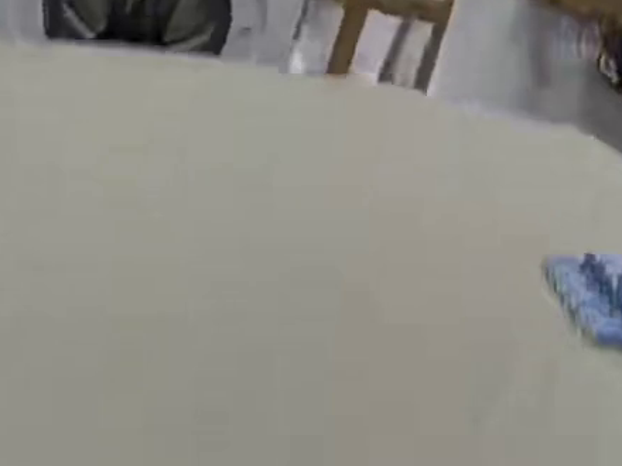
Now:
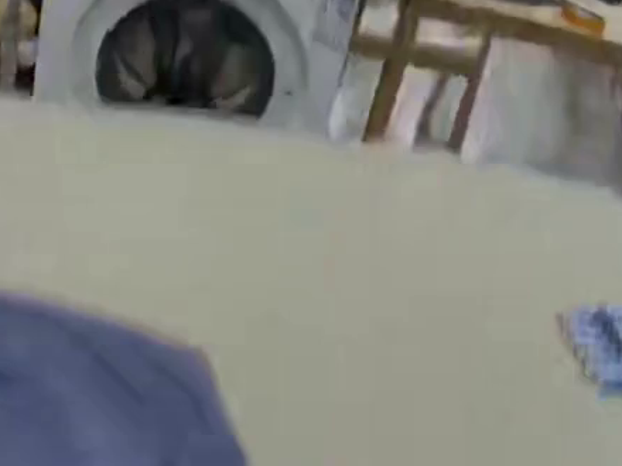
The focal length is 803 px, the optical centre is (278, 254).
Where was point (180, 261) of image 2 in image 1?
[124, 200]
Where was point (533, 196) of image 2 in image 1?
[517, 142]
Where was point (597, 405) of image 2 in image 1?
[591, 361]
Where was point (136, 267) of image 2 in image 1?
[75, 207]
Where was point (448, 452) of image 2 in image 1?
[431, 414]
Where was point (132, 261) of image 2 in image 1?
[70, 200]
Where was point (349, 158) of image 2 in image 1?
[313, 93]
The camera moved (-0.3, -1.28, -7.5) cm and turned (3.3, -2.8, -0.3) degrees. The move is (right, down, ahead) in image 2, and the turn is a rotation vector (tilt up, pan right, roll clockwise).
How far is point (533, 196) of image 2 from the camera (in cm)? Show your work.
Match in image 1: (517, 142)
Lens distortion: too large to triangulate
Depth by eye: about 103.6 cm
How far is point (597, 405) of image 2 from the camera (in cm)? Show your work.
Match in image 1: (591, 361)
Lens distortion: too large to triangulate
Depth by eye: about 62.1 cm
